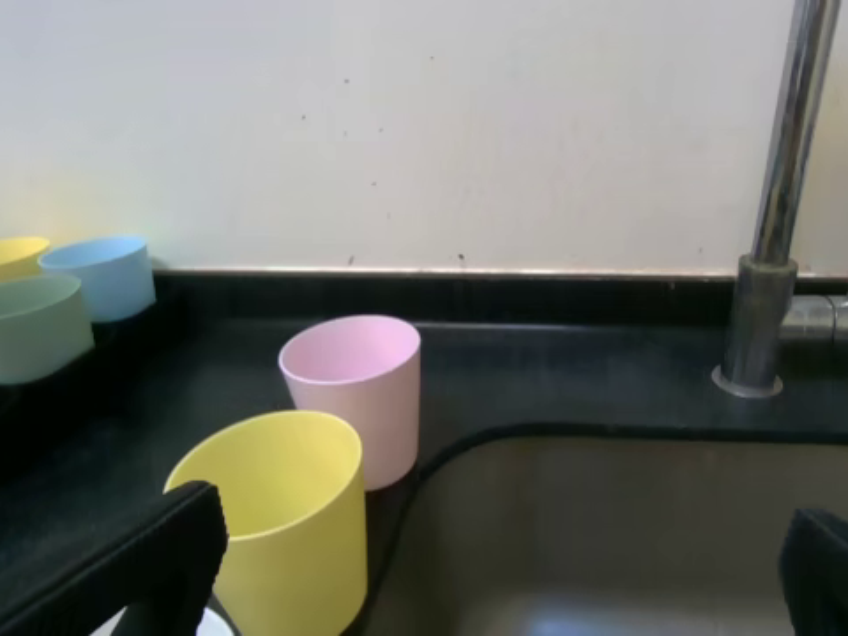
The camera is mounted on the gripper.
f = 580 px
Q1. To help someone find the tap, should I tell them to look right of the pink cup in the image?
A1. yes

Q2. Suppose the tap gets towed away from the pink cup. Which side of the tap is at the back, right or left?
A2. left

